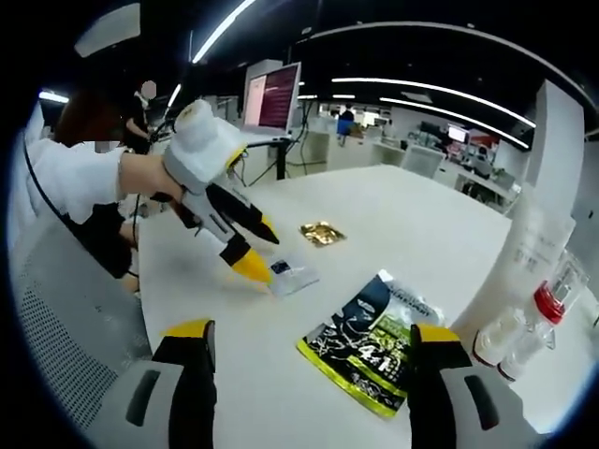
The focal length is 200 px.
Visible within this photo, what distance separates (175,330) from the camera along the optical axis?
7.6 cm

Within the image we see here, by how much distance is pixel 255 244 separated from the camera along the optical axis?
30.9 centimetres

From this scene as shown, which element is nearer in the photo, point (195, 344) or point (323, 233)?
point (195, 344)

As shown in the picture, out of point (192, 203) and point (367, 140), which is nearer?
point (192, 203)

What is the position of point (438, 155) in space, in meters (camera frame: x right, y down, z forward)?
(1.210, -0.735, 1.490)

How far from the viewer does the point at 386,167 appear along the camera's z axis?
3.140 feet

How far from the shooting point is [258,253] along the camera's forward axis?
0.951ft

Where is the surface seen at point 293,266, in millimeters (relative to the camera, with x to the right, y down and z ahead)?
(-24, 46, 272)

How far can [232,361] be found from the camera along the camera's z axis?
0.147 metres

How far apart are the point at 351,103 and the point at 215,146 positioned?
5.748 meters

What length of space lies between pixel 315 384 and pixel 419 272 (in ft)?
0.748

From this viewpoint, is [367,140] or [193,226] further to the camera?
[367,140]

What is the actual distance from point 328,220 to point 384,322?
24.1 centimetres

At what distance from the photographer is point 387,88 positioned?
3779mm

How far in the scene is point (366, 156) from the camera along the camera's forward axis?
2.511m

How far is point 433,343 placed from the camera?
70 mm

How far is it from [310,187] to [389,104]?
210.28 inches
